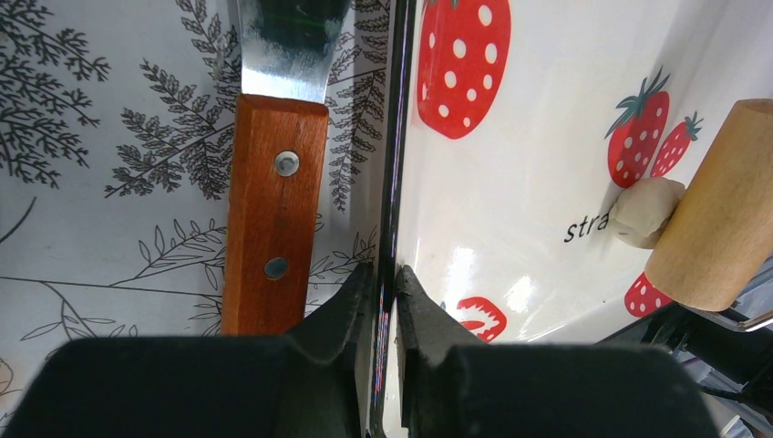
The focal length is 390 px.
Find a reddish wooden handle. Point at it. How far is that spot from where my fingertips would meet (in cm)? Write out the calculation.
Where the fingertips would meet: pixel (382, 272), depth ≈ 14.9 cm
Reddish wooden handle: pixel (280, 123), depth ≈ 9.4 cm
Ahead = object depth − fingertip depth = 9.4 − 14.9 = -5.5 cm
Right of the fingertips ≈ -2.4 cm
Down from the fingertips ≈ -4.3 cm
Distance = √(ahead² + right² + down²) = √((-5.5)² + (-2.4)² + (-4.3)²) = 7.4 cm
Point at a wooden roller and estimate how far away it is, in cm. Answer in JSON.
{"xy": [715, 244], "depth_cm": 17.7}
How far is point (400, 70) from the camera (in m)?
0.114
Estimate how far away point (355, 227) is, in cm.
13.9
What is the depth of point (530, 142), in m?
0.160
